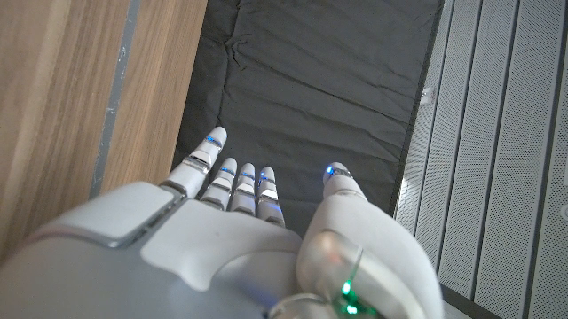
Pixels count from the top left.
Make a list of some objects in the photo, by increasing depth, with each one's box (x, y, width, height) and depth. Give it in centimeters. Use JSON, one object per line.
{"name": "brown wooden panel", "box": [102, 0, 105, 191], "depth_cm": 31.3}
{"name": "black fabric sheet", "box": [174, 0, 265, 236], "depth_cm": 67.0}
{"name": "perforated metal panel", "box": [438, 0, 79, 298], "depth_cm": 119.0}
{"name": "perforated metal panel", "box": [415, 0, 65, 268], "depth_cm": 140.3}
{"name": "perforated metal panel", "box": [396, 0, 58, 234], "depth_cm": 155.3}

